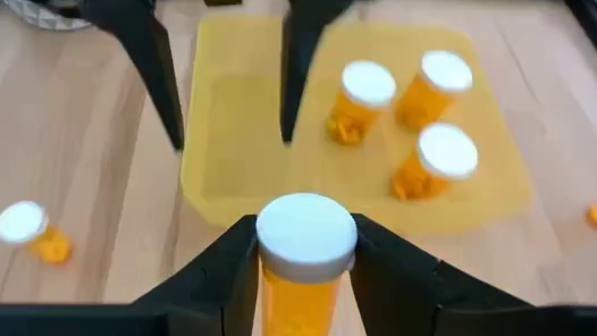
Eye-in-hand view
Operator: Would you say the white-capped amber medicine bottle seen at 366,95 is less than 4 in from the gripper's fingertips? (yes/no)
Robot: no
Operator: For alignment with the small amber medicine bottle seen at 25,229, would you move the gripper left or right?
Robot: The small amber medicine bottle seen at 25,229? left.
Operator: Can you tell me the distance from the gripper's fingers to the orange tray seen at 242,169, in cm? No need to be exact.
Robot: Something like 22 cm.
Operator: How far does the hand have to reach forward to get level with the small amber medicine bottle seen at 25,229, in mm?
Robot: 99 mm in the pointing direction.
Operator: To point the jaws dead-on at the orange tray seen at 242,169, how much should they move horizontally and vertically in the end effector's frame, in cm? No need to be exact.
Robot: Shift 3 cm left and 6 cm down.
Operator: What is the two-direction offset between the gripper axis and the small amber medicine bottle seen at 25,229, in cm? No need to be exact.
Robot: It's 16 cm left and 6 cm down.
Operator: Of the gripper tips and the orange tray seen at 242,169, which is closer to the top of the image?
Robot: The orange tray seen at 242,169 is closer to the top edge than the gripper tips.
